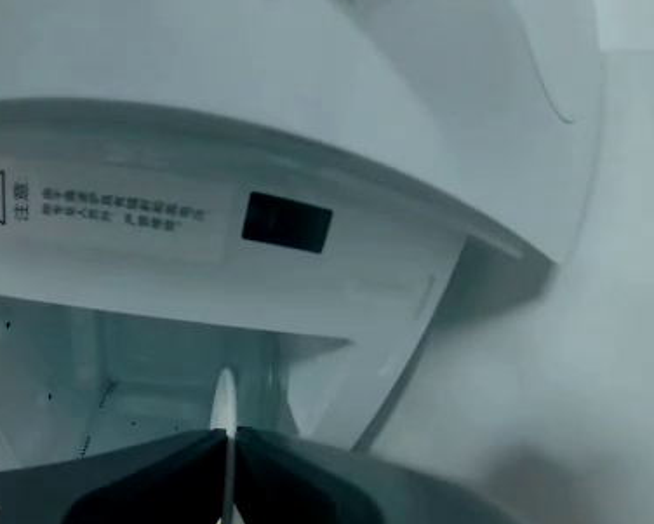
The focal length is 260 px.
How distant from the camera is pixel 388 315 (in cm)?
9.3

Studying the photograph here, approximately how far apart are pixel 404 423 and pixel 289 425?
0.058 meters

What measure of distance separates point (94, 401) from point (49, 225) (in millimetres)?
373

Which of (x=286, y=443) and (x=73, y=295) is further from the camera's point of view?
(x=286, y=443)

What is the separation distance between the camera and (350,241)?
77 mm

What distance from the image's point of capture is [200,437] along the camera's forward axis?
7.5 cm

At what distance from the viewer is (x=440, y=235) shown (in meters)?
0.089

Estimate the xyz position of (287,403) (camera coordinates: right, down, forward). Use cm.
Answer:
(-1.7, 7.4, 12.6)

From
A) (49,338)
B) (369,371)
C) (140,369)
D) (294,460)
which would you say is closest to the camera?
(294,460)

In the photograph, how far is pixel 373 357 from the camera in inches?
3.81

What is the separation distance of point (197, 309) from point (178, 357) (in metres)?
0.349

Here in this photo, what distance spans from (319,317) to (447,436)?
0.073m

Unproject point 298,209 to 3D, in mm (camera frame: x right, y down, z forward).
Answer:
(-7, -13, 68)

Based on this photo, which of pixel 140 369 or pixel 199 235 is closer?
pixel 199 235

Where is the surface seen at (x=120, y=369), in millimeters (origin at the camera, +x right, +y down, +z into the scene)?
(-306, 162, 293)

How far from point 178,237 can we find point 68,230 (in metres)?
0.029

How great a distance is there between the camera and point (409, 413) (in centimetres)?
11.2

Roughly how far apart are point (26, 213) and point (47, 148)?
0.018 metres

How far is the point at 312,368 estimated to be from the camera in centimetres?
11.3

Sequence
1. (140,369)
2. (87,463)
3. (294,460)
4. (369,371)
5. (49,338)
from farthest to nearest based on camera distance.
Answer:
(140,369), (49,338), (369,371), (294,460), (87,463)

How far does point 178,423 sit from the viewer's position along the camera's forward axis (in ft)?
0.952

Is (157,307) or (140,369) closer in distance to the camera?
(157,307)

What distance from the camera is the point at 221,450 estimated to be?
79 millimetres
